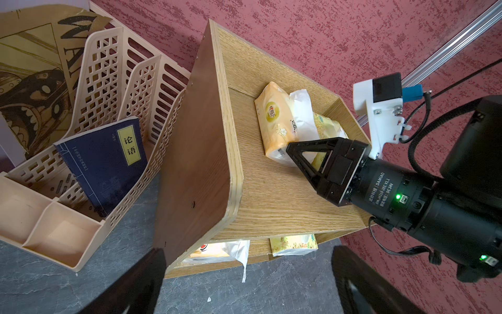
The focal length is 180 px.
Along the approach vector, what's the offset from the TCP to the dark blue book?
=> 242 millimeters
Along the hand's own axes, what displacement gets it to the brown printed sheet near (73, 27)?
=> 303 millimeters left, 136 millimeters up and 301 millimeters forward
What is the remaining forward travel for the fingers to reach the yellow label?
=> 292 millimeters
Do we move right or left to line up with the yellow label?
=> Left
